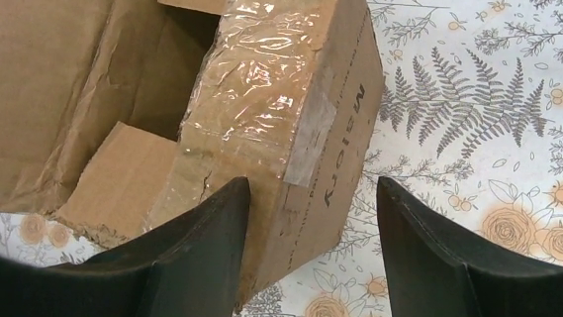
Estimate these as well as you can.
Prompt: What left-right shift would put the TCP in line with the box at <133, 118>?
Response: Left: 9.6 centimetres

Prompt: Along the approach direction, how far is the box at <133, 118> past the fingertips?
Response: 5.8 centimetres

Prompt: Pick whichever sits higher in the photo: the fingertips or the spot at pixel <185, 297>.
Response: The fingertips

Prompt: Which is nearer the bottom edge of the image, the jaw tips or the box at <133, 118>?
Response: The jaw tips

